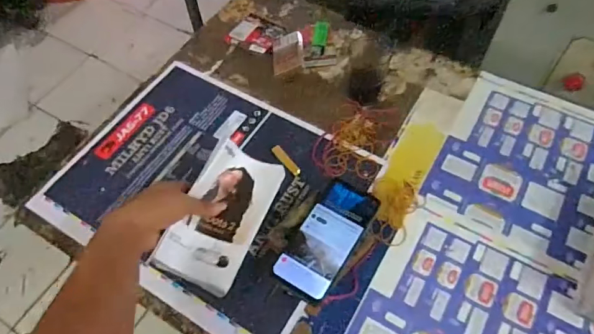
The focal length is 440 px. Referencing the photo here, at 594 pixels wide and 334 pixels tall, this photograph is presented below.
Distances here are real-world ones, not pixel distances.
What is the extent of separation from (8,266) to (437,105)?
1.396 meters

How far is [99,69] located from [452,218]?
1.598 meters

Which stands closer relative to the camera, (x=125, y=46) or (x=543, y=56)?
(x=543, y=56)

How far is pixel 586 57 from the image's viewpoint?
69.8cm

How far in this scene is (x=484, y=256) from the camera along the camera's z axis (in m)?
0.586

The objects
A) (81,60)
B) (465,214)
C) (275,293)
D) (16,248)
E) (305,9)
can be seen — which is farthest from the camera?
(81,60)

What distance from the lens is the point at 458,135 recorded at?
0.690m

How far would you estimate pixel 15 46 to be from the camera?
5.927ft

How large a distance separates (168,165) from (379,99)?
1.154 feet

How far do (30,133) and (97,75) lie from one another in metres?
0.333

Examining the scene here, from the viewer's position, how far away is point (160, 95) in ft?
2.472

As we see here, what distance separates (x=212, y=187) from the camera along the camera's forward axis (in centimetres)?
57.2

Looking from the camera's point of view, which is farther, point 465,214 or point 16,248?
point 16,248

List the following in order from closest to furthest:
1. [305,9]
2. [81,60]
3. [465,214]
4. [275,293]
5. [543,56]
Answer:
[275,293], [465,214], [543,56], [305,9], [81,60]

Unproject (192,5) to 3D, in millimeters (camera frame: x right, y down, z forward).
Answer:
(-334, -516, 1408)

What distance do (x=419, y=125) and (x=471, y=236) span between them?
0.194m

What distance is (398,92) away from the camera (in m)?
0.736

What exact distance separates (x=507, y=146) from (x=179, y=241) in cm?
50.0

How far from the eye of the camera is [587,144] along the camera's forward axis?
66.8 centimetres

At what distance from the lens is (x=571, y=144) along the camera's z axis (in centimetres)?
67.1

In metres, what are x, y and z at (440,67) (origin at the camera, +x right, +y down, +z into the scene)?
(0.248, -0.171, 0.763)

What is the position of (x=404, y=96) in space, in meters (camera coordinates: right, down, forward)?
(0.178, -0.117, 0.731)

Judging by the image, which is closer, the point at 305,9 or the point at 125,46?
the point at 305,9
